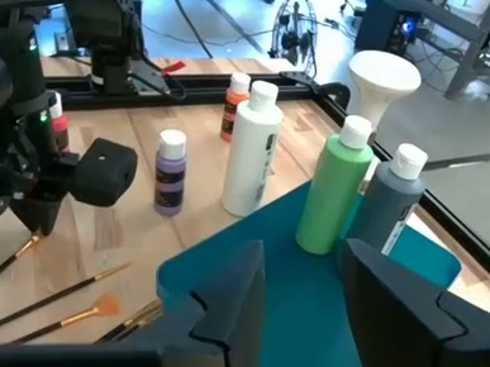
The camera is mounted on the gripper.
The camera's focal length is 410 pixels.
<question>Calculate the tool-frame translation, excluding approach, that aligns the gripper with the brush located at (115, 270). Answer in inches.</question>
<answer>left: 6.5 inches, then down: 6.3 inches</answer>
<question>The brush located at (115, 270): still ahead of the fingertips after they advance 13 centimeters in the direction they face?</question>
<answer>yes</answer>
